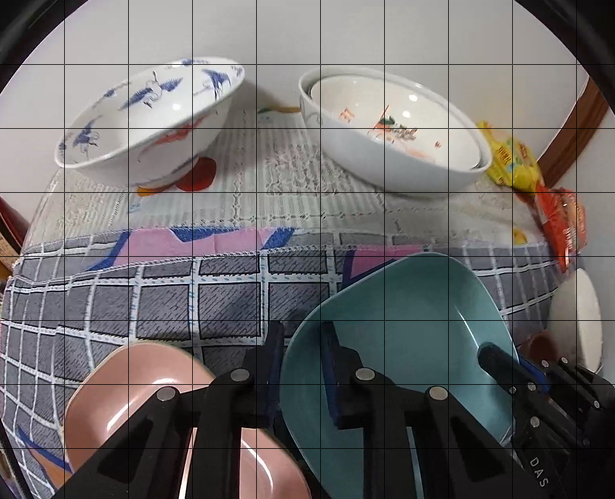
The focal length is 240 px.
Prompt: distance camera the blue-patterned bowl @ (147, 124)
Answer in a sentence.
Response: It's 200 mm away.

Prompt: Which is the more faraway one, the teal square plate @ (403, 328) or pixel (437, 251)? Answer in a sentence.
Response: My answer is pixel (437, 251).

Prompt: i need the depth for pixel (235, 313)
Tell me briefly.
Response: About 132 mm from the camera.

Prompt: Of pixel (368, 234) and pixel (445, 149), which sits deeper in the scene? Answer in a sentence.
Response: My answer is pixel (445, 149).

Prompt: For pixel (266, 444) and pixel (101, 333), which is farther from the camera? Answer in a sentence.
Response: That's pixel (101, 333).

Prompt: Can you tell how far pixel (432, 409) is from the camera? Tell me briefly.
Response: 56 mm from the camera.

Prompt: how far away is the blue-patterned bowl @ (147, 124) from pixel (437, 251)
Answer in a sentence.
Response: I get 315 mm.

